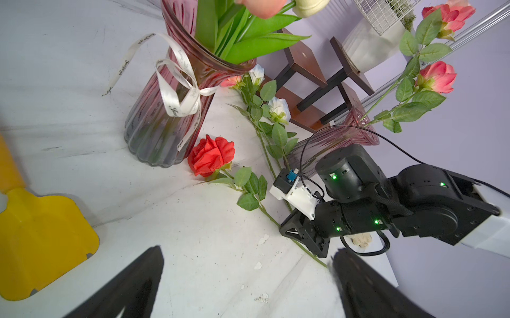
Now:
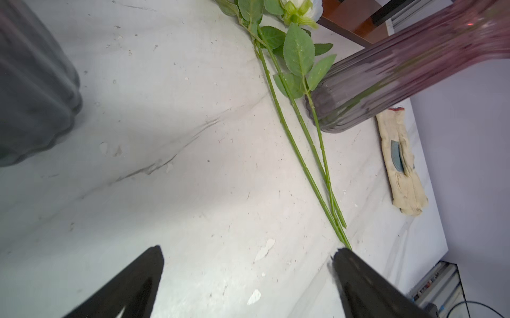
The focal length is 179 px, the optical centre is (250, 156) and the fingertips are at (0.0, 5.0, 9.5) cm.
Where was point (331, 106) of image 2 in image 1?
[298, 163]
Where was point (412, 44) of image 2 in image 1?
[332, 135]
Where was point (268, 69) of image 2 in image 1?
[263, 142]
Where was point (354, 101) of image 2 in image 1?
[311, 159]
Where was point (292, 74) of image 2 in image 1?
[276, 146]
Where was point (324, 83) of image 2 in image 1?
[293, 152]
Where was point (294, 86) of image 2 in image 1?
[277, 152]
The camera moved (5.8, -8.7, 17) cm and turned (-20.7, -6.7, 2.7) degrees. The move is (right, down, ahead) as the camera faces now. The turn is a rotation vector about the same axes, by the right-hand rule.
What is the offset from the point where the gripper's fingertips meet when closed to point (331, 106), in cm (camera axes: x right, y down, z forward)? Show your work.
In image 1: (298, 163)
Lens distortion: small, but non-square pixels can throw off triangulation
Estimated depth ≈ 26.2 cm
Right of the camera ≈ 11.8 cm
Down from the camera ≈ -7.0 cm
Offset = (right, down, depth) - fingertips = (11.8, -7.0, 26.2) - (0.0, 5.0, 9.5) = (11.8, -12.0, 16.7) cm
Between the fingers? no
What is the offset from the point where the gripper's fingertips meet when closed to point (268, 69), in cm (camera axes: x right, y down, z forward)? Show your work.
In image 1: (263, 142)
Lens distortion: small
With the camera's turn undone = (263, 142) rotated by (20.7, 6.7, -2.7) degrees = (285, 70)
Disparity in x = 285 - 268 = 17 px
Pixels from centre = 285 - 250 = 35 px
Depth = (focal length × move right - pixels from centre × move ahead) / disparity = (179 × 5.8 - 35 × 17) / 17 = (1038.2 - 595) / 17 = 443.2 / 17 = 26.1 cm
Right of the camera ≈ 2.5 cm
Down from the camera ≈ -12.0 cm
Offset = (right, down, depth) - fingertips = (2.5, -12.0, 26.1) - (0.0, 5.0, 9.5) = (2.5, -17.0, 16.6) cm
Between the fingers? no
